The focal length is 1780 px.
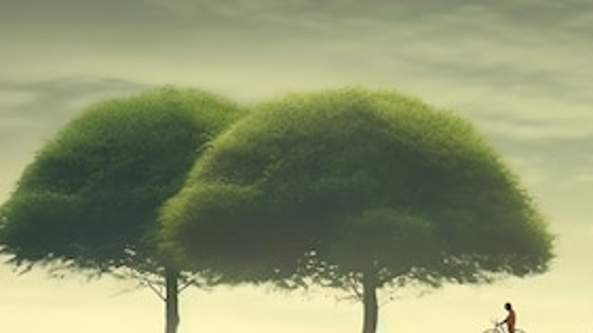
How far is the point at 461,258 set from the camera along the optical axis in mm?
79234

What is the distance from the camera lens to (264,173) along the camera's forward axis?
79.0 m

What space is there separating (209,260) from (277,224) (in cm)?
342

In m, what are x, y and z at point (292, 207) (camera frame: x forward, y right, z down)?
(78.31, -0.18, 1.81)

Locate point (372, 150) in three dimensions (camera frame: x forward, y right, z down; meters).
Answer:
(79.29, 3.38, -0.70)

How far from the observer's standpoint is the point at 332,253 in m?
77.0

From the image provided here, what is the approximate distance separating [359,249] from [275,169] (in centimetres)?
568

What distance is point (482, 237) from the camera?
78.8 meters

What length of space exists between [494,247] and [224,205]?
1220cm

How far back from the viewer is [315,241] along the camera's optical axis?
7841cm

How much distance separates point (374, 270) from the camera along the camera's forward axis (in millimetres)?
77763

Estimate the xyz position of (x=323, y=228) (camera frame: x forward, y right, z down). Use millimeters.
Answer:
(78037, 1201, 2726)

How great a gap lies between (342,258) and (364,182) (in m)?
3.57

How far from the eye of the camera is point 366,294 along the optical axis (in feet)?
255

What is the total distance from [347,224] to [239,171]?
6172 mm

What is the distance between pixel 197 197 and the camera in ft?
259

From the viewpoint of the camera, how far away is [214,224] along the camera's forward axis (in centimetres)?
7844

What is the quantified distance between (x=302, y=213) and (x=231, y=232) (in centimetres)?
328
